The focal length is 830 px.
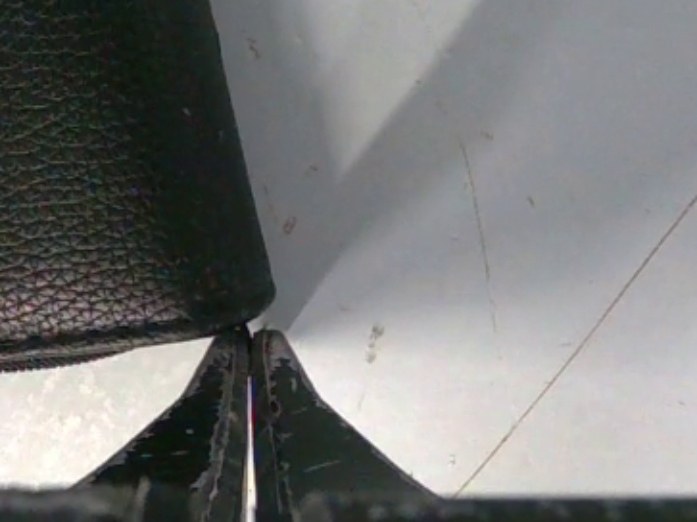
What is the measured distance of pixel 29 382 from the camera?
0.164 meters

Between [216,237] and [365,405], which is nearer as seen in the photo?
[216,237]

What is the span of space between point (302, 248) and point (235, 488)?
0.238ft

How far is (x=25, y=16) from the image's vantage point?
12.0cm

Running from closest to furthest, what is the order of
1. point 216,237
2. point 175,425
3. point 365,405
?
point 175,425
point 216,237
point 365,405

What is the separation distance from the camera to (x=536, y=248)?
0.143m

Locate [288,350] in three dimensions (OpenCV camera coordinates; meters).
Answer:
(-0.010, 0.014, 0.130)

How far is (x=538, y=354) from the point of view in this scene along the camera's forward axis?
14.9 cm

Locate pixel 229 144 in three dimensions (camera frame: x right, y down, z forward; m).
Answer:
(-0.020, -0.019, 0.133)

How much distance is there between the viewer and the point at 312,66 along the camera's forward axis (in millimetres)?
138

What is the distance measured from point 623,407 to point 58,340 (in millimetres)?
98

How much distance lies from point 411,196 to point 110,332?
0.056 metres

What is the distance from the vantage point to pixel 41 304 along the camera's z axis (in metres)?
0.132

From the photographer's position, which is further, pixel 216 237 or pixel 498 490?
pixel 498 490

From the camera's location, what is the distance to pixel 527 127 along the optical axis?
5.39 inches

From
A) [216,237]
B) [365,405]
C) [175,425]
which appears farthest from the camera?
[365,405]

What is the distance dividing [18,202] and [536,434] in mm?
99

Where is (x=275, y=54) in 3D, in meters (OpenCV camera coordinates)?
(-0.013, -0.035, 0.138)

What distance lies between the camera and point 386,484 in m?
0.081

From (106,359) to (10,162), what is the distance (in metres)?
0.050

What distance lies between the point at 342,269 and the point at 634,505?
0.371 ft

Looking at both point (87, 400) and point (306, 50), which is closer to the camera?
point (306, 50)

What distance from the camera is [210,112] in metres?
0.129
